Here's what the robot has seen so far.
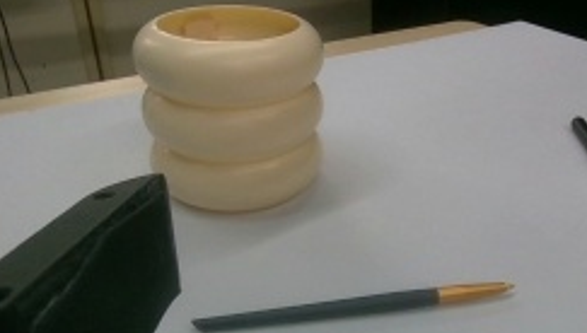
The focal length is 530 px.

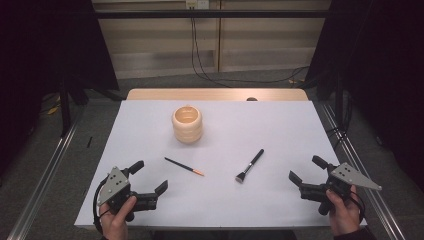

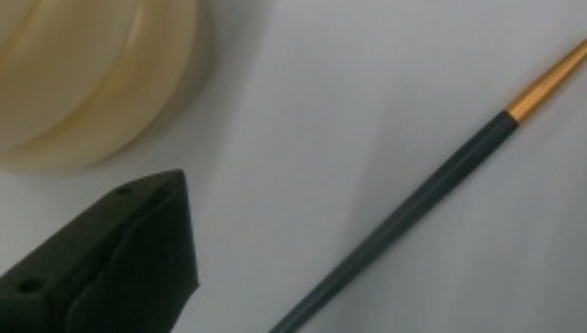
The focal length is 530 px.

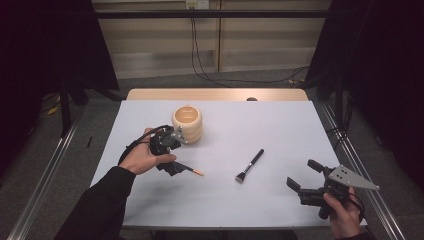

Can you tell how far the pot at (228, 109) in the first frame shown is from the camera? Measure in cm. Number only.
27.6

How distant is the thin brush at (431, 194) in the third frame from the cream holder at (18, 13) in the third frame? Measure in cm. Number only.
11.6

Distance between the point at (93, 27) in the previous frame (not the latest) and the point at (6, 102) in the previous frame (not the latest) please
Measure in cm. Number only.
2.7

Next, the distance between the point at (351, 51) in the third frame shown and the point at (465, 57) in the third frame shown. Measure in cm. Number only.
3.8

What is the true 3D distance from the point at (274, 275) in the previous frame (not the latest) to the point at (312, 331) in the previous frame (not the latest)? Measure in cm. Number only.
2.2

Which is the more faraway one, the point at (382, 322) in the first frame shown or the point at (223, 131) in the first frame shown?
point at (223, 131) in the first frame shown

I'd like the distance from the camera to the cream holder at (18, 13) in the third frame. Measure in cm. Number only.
12.1

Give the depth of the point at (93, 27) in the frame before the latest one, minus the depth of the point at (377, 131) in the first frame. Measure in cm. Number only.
-25.8

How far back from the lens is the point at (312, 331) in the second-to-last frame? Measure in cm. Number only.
16.9

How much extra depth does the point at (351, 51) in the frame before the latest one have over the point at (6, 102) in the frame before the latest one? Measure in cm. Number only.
3.9

